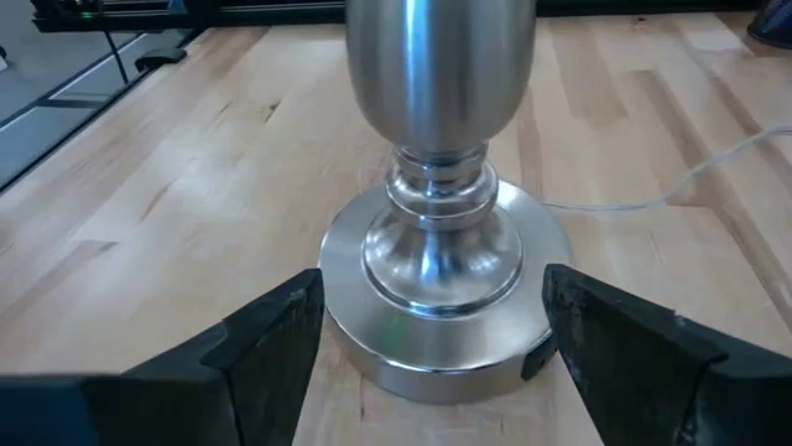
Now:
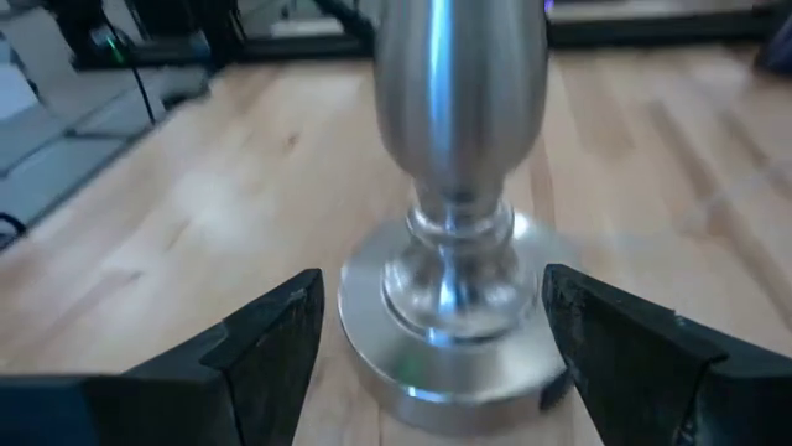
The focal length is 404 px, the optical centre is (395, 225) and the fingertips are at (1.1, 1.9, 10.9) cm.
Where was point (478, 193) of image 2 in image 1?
[460, 159]
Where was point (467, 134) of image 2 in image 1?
[448, 97]
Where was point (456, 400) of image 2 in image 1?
[438, 370]
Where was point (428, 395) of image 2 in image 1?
[411, 365]
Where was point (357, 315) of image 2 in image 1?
[336, 286]
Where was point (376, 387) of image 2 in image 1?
[358, 357]
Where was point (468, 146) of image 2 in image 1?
[450, 110]
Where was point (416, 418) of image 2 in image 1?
[398, 387]
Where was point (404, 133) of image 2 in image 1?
[380, 98]
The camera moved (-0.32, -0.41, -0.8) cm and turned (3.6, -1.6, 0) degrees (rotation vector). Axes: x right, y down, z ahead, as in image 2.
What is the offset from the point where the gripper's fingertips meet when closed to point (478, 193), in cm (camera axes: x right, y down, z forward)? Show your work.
Same point in image 1: (460, 159)
Lens distortion: small
With the camera's turn undone = (460, 159) rotated by (-3.6, 1.6, 0) degrees = (471, 185)
Disparity in y = 185 - 193 = -8 px, too small to triangulate
Depth: about 14.4 cm
Right of the camera = (x - centre x) * depth / focal length = (478 - 395) * 14.4 / 404 = 3.0 cm
Down from the camera = (y - centre y) * depth / focal length = (193 - 225) * 14.4 / 404 = -1.1 cm
Offset = (right, down, depth) - fingertips = (3.0, -1.1, 14.4) - (1.1, 1.9, 10.9) = (1.9, -3.0, 3.5) cm
Is that point where the fingertips would close? no
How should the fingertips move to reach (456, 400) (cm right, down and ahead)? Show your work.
Same point in image 1: (438, 370)
Lens distortion: small
With the camera's turn undone = (438, 370) rotated by (-3.6, 1.6, 0) degrees = (451, 400)
Disparity in x = 451 - 456 = -5 px, too small to triangulate
Depth: about 16.3 cm
Right of the camera = (x - centre x) * depth / focal length = (456 - 395) * 16.3 / 404 = 2.5 cm
Down from the camera = (y - centre y) * depth / focal length = (400 - 225) * 16.3 / 404 = 7.1 cm
Offset = (right, down, depth) - fingertips = (2.5, 7.1, 16.3) - (1.1, 1.9, 10.9) = (1.4, 5.2, 5.4) cm
Is that point where the fingertips would close? no
